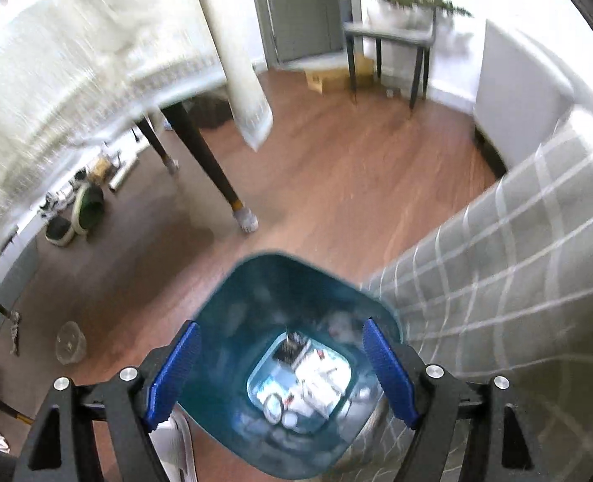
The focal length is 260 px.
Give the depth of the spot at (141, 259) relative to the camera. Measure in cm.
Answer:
Approximately 69.6 centimetres.
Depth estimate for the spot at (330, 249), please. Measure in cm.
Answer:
Close to 65.7 centimetres.
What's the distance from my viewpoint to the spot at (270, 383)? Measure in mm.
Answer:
445 millimetres from the camera.
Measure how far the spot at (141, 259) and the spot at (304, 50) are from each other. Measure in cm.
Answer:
Straight line: 222.2 centimetres.
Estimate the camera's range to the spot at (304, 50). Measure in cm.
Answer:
I'd say 186.7 centimetres.
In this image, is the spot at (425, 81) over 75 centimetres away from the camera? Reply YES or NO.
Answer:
YES
